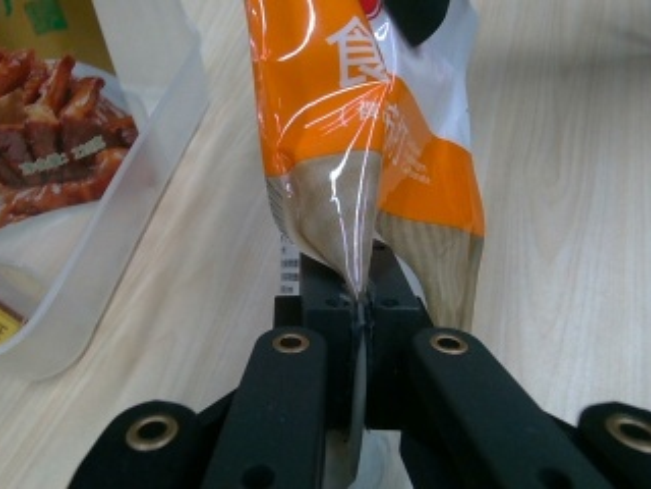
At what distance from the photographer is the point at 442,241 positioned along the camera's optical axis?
4.79 inches

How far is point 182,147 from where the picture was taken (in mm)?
272

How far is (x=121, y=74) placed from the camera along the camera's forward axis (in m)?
0.217

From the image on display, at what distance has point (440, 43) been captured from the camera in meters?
0.125

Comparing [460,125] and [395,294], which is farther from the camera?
[460,125]

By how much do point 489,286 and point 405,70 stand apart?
0.144m

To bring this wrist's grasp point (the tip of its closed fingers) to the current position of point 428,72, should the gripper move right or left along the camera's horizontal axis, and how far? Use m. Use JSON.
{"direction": "right", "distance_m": 0.023}

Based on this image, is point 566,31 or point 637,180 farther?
point 566,31

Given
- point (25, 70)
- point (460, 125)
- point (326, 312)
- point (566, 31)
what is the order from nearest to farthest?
point (326, 312)
point (460, 125)
point (25, 70)
point (566, 31)

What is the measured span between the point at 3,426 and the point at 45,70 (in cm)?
16.4

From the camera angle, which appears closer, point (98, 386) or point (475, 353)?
point (475, 353)

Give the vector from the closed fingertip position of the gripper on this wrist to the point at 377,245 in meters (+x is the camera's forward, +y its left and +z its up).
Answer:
(0.004, -0.010, 0.007)

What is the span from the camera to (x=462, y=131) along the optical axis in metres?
0.133

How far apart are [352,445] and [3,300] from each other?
0.191 meters

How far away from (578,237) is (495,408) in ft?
0.685

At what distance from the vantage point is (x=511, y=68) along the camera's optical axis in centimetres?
31.4

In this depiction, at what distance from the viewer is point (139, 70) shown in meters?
0.305

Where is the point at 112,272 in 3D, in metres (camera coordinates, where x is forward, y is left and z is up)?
(0.215, 0.106, -0.014)

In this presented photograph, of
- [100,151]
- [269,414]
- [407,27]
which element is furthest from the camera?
[100,151]

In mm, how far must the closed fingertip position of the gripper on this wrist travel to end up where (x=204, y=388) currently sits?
119

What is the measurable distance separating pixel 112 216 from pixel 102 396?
8.3 centimetres

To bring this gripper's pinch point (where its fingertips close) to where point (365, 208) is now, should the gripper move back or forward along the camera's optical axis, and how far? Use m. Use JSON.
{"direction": "back", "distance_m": 0.021}

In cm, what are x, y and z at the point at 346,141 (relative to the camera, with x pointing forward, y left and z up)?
(9.5, -0.4, 2.2)

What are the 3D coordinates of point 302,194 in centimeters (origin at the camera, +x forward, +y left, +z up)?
(9.5, 0.5, 1.1)

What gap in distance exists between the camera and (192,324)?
0.710 ft

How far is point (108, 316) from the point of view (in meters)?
0.220

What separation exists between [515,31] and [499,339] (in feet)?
0.819
